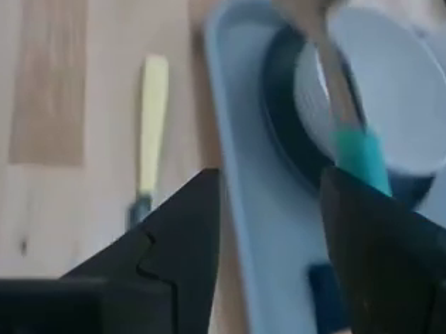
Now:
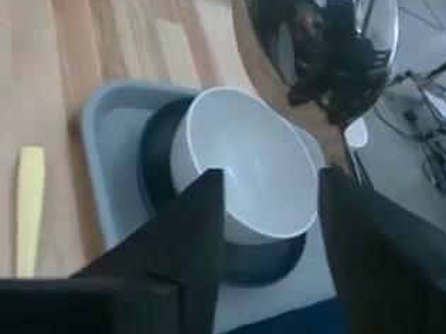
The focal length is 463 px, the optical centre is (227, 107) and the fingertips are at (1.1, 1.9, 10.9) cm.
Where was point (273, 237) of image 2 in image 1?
[406, 170]
